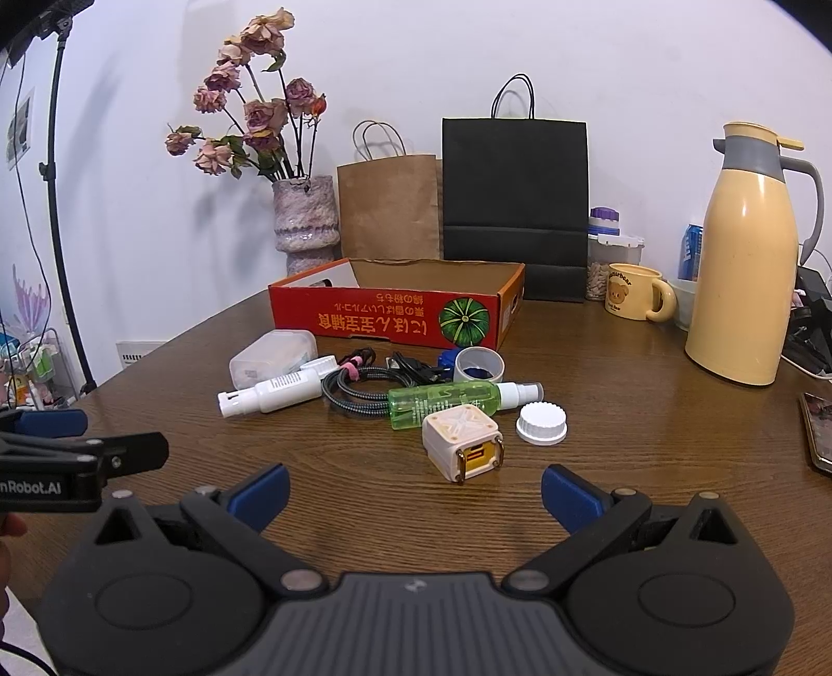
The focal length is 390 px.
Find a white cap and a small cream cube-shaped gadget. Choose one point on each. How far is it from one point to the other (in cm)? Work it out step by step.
White cap: pixel (541, 423), depth: about 28.3 cm
Small cream cube-shaped gadget: pixel (463, 442), depth: about 24.0 cm
Offset in the image plane: about 6.6 cm
Depth offset = 28.3 - 24.0 = 4.3 cm
Total distance = sqrt(offset in the image plane^2 + depth offset^2) = sqrt(6.6^2 + 4.3^2) = 7.9 cm
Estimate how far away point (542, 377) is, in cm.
38.2
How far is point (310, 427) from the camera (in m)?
0.320
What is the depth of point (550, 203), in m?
0.579
